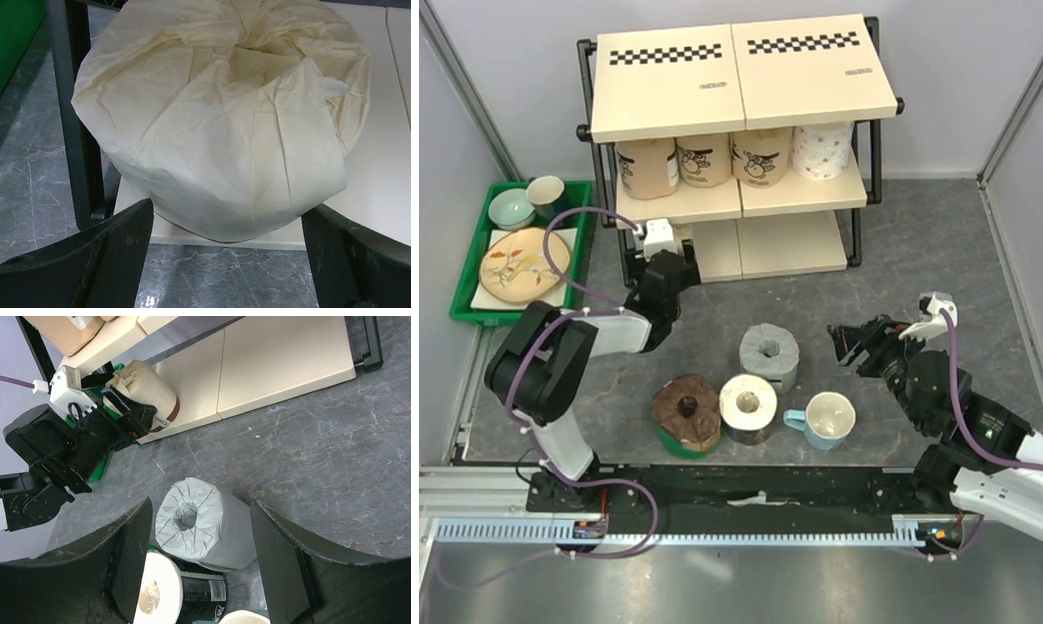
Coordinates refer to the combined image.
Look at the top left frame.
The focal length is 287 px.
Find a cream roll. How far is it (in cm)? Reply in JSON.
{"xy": [226, 110], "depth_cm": 9.5}
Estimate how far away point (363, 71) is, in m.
0.109
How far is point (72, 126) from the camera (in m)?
0.172
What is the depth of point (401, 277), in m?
0.062
